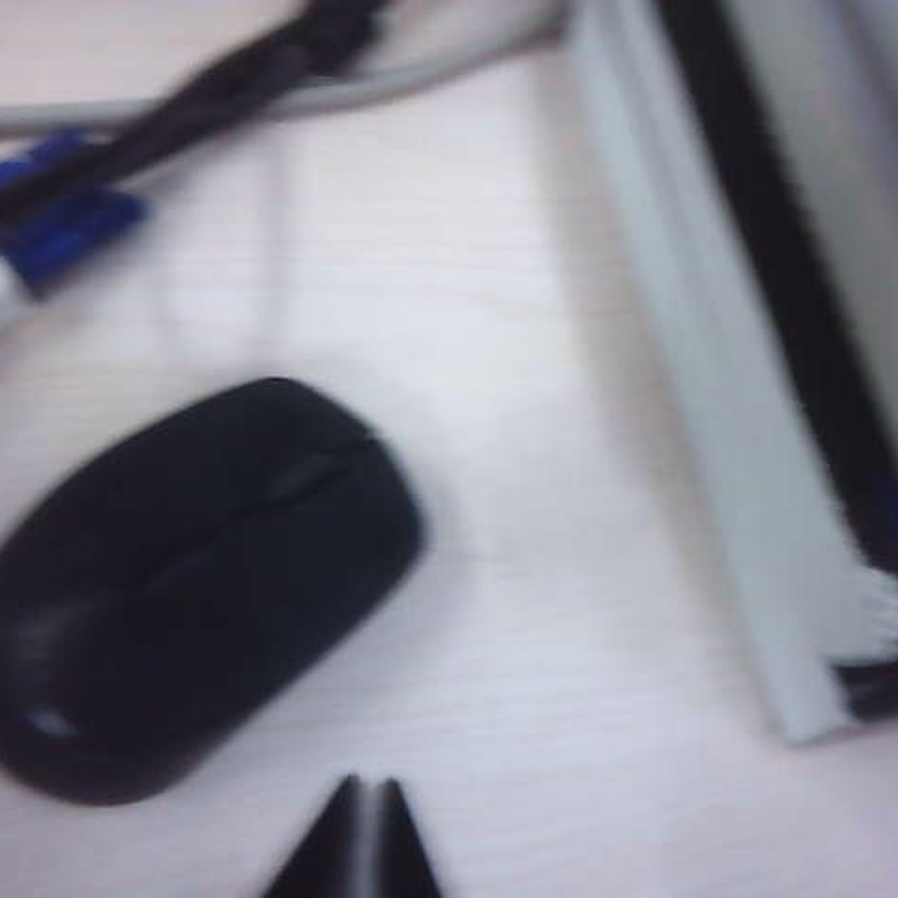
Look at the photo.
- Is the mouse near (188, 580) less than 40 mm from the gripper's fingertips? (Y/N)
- N.
